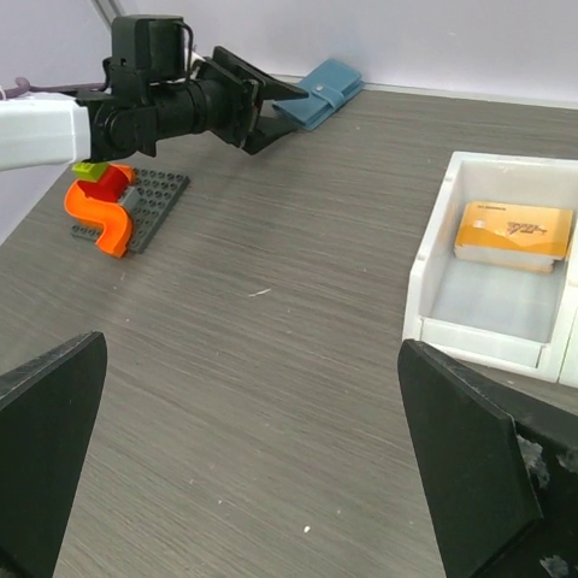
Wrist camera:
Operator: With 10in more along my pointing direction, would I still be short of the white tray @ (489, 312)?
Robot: nope
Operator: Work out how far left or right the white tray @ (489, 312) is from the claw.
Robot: Roughly 20.9cm to the right for the white tray @ (489, 312).
